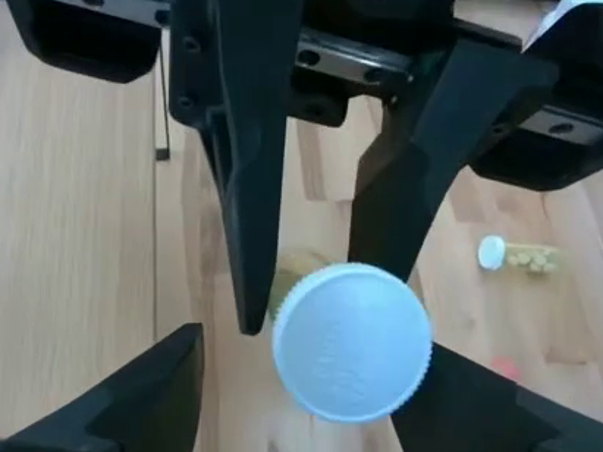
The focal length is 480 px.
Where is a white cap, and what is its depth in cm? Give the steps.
Position in the image: (352, 330)
Opposite edges: (273, 343), (432, 343)
Span in pixels = 432 - 273 = 159 px
Real span ≈ 2.6 cm
Distance from the camera = focal length × real span / span in pixels = 480 × 2.6 / 159 = 7.8 cm
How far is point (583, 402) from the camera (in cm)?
35.0
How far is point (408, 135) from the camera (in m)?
0.118
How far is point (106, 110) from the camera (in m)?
0.237
